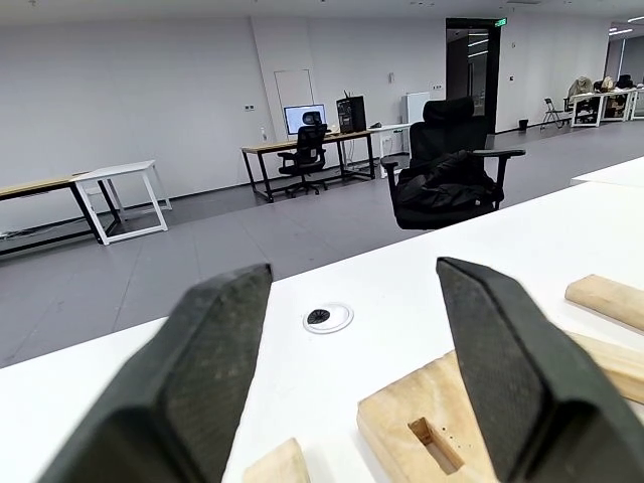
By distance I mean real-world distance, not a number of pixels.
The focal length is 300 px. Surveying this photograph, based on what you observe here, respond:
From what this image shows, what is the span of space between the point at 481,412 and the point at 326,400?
0.725ft

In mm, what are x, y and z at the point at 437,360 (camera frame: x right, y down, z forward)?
(88, 87, 260)

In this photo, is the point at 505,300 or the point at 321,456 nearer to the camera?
the point at 505,300

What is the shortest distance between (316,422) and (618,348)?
0.865ft

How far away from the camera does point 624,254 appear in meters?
0.45

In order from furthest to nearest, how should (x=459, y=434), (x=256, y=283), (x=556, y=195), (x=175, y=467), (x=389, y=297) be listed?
(x=556, y=195)
(x=389, y=297)
(x=459, y=434)
(x=256, y=283)
(x=175, y=467)

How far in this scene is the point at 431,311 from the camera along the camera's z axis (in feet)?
1.23

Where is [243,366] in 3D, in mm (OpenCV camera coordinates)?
(-23, 27, 76)

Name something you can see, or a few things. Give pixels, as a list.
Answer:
- cable grommet (328, 317)

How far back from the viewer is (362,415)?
0.23 m

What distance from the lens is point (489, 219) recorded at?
64.2 centimetres

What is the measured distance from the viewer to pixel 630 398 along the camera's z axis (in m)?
0.22

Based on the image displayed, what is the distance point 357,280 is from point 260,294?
380mm

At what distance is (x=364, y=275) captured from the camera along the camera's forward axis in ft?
1.56

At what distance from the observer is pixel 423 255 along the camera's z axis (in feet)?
1.71

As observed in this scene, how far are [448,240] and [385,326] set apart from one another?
280 millimetres

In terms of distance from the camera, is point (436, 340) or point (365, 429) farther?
point (436, 340)

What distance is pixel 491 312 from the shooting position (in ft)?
0.21
